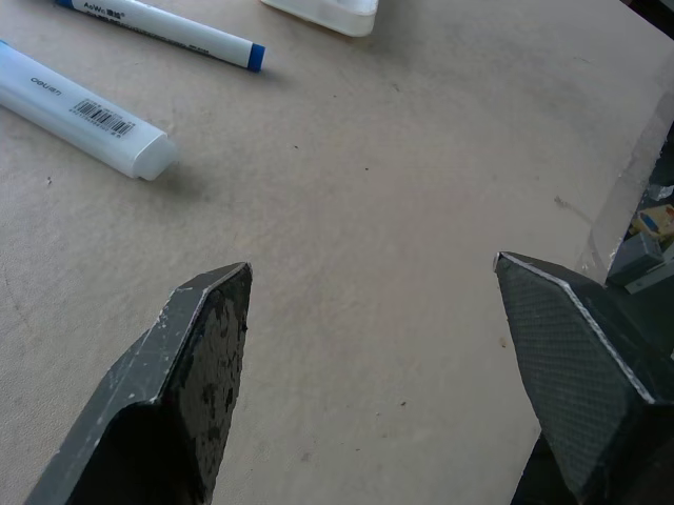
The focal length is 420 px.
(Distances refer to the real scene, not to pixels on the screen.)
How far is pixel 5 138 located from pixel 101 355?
0.317 ft

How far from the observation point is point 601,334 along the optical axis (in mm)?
64

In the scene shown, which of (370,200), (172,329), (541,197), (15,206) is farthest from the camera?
(541,197)

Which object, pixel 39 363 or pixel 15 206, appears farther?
pixel 15 206

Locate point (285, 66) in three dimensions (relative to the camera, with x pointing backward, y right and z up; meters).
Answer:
(-0.239, -0.030, 0.108)

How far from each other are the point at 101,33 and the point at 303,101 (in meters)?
0.105

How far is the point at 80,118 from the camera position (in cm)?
15.8

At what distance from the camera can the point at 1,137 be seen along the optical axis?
15.4 centimetres

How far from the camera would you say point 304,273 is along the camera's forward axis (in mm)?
166

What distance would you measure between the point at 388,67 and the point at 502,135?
0.299ft

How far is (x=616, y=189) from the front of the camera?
0.299m

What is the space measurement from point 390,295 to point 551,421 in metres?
0.100

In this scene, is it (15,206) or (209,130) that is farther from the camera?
(209,130)

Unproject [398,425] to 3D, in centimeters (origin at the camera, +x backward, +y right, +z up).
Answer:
(-14.4, 2.1, -6.0)

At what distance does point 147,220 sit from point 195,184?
26 mm

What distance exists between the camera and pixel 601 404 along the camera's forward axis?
6.2 centimetres

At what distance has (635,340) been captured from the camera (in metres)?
0.063

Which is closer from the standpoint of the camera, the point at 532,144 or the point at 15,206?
the point at 15,206

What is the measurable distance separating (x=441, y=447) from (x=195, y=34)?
0.226 m

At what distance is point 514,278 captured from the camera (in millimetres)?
94

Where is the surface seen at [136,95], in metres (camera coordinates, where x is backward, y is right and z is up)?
(-0.188, -0.092, 0.072)

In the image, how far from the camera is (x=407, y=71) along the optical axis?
0.283 m

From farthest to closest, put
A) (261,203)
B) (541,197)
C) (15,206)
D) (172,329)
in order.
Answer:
(541,197) > (261,203) > (15,206) > (172,329)
